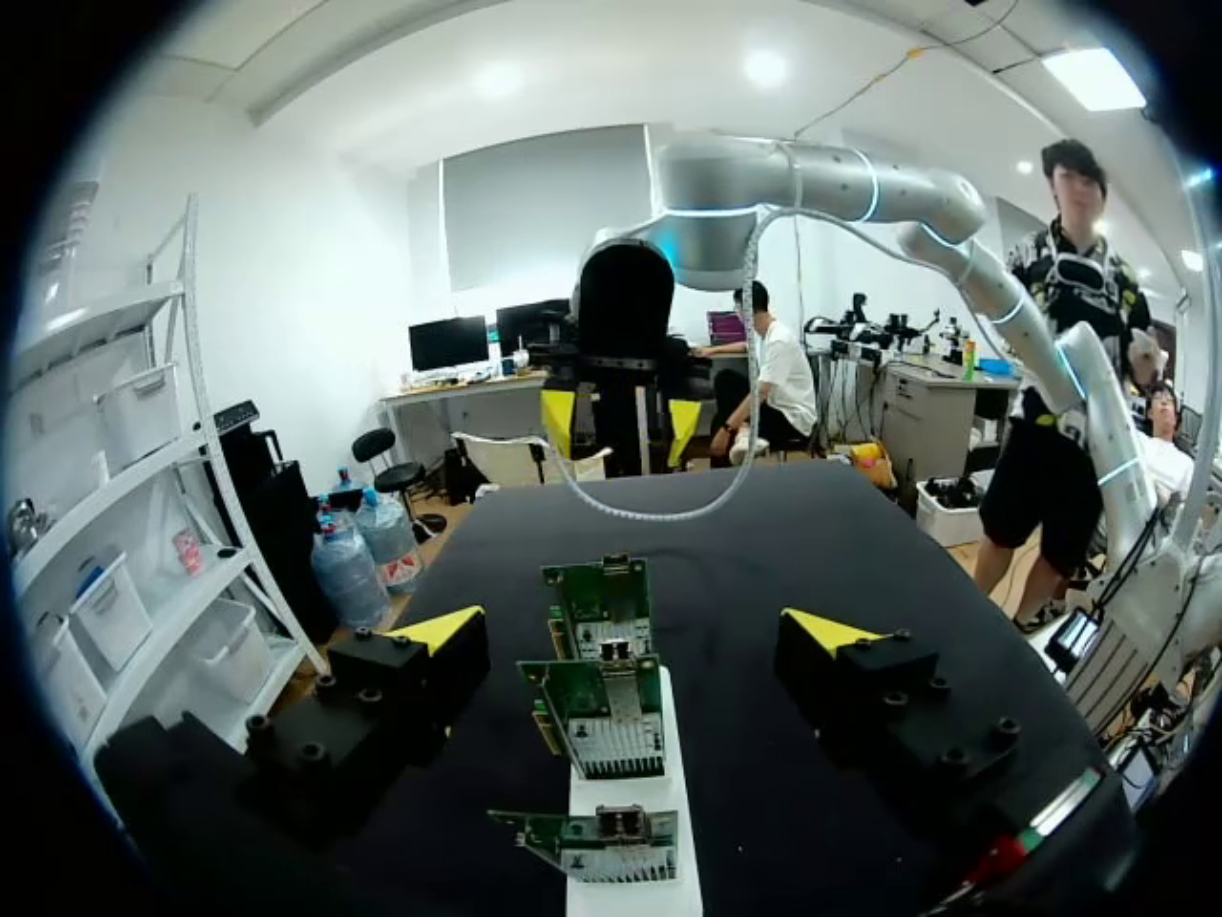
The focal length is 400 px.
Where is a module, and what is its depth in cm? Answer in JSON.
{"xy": [600, 606], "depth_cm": 24.3}
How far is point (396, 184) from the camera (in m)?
2.151
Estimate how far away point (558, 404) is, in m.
0.270
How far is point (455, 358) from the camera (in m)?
2.638
